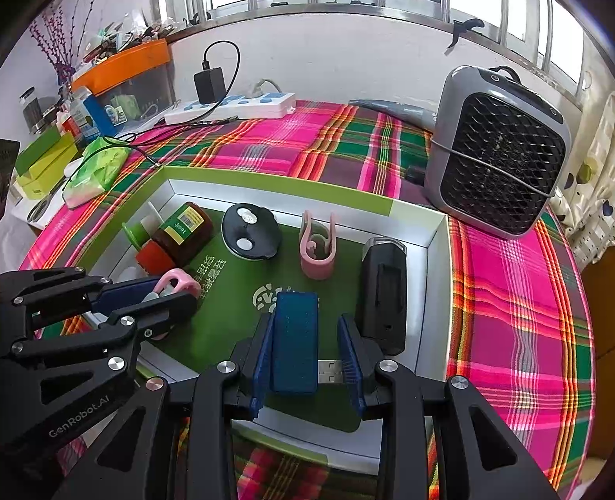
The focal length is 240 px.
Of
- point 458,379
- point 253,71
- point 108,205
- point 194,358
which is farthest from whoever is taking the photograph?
point 253,71

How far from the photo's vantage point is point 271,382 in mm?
96

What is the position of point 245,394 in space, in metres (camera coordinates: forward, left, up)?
(0.067, 0.020, -0.047)

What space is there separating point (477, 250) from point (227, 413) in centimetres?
19.8

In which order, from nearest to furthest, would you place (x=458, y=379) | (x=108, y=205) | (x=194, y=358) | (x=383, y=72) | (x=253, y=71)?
(x=458, y=379) < (x=194, y=358) < (x=108, y=205) < (x=383, y=72) < (x=253, y=71)

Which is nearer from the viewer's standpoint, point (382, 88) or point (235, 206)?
point (235, 206)

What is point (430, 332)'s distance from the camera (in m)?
0.11

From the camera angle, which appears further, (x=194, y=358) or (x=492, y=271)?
(x=492, y=271)

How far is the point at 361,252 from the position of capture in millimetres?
160

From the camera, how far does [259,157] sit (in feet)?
0.79

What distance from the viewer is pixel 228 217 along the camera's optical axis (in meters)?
0.15

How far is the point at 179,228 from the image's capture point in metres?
0.14

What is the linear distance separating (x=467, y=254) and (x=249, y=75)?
57.8 cm

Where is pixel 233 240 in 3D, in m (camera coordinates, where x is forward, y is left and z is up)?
(0.143, 0.045, 0.006)

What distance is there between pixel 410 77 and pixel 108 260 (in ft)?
1.90

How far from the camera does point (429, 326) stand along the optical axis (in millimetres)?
115

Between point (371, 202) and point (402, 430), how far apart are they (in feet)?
0.43

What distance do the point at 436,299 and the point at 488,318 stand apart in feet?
0.18

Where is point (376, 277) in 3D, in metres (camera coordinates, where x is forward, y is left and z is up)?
(0.124, -0.037, -0.014)

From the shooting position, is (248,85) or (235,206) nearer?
(235,206)

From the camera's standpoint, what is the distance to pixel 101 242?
140 millimetres

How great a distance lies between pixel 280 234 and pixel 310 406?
0.11 meters

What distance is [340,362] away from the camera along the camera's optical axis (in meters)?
0.10
